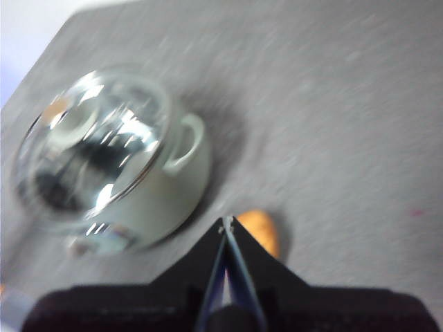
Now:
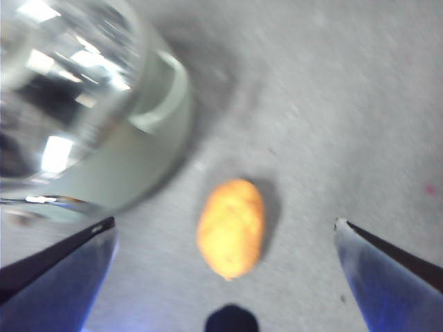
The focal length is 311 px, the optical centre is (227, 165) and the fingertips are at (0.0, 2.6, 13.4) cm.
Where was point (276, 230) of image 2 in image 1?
[289, 255]
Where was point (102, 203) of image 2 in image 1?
[143, 232]
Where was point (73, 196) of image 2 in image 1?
[122, 223]
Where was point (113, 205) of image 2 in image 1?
[152, 237]
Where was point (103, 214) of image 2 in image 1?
[139, 248]
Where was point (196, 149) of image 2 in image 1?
[215, 192]
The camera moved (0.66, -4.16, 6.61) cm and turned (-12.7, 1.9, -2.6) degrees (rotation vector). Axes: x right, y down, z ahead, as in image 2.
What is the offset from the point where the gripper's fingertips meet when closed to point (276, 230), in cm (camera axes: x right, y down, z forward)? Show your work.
Same point in image 1: (289, 255)
Lens distortion: small
With the camera's turn undone = (289, 255) rotated by (12.7, -1.9, 2.6) degrees = (274, 186)
Shift in y = 186 − 230 = -44 px
Pixels from centre = 186 − 165 = 21 px
Depth = (focal length × move down − pixels from centre × move ahead) ÷ shift = (311 × (-4.16) − 21 × 6.61) ÷ (-44) = (-1293.76 − 138.81) ÷ (-44) = -1432.57 ÷ (-44) = 32.6 cm
Right of the camera = (x − centre x) × depth ÷ focal length = (276 − 227) × 32.6 ÷ 311 = 5.1 cm
Down from the camera = (y − centre y) × depth ÷ focal length = (230 − 165) × 32.6 ÷ 311 = 6.8 cm
From the fingertips = (right, down, depth) − fingertips = (5.1, 6.8, 32.6) − (0.0, 2.6, 13.4) = (5.1, 4.2, 19.2) cm
Is that point where the fingertips would close? no
